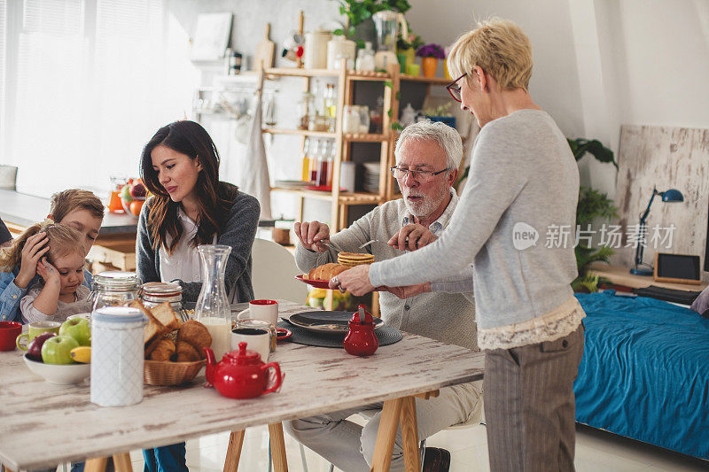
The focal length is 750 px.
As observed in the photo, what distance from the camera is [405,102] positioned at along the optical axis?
5820 mm

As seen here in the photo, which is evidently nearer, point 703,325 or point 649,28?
point 703,325

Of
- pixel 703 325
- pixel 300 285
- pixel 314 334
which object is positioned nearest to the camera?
pixel 314 334

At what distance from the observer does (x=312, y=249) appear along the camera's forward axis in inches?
104

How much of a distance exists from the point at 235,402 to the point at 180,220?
4.03 feet

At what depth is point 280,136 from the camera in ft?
19.5

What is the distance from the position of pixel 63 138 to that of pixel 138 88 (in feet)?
3.09

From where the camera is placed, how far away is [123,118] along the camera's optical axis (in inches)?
306

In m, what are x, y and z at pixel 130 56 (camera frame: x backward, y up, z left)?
(-7.78, 1.87, 2.33)

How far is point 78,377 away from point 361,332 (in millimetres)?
706

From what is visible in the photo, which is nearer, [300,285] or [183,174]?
[183,174]

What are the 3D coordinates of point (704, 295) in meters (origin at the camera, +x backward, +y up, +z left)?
(-4.28, -0.34, -2.00)

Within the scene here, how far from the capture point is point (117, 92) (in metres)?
7.72

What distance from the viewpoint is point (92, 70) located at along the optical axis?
756 cm

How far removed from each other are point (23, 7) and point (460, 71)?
663 cm

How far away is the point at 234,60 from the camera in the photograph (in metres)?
6.22

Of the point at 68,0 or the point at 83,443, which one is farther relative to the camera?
the point at 68,0

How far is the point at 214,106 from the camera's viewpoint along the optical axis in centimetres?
650

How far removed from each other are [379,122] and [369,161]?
1.37ft

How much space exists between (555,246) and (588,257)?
13.8ft

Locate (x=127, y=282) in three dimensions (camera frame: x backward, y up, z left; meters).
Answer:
(-1.76, -0.11, 0.54)

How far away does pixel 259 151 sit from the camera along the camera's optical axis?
5.29 metres

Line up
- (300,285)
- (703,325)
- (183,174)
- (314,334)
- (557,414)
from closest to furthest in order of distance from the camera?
(557,414)
(314,334)
(183,174)
(300,285)
(703,325)
